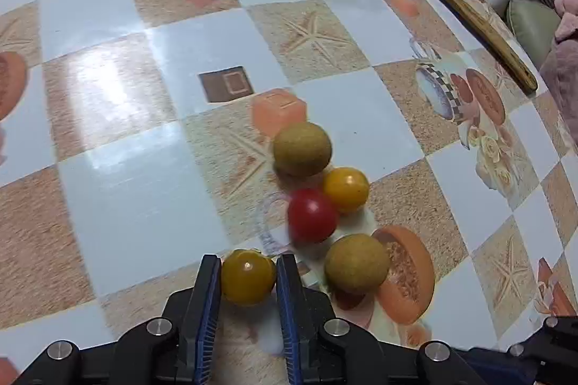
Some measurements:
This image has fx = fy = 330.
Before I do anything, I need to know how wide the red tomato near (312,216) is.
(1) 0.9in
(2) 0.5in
1
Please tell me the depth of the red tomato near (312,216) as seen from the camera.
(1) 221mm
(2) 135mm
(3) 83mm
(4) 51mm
2
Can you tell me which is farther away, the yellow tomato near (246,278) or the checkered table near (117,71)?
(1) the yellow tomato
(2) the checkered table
2
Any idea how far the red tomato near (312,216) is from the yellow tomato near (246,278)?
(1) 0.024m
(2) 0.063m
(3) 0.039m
3
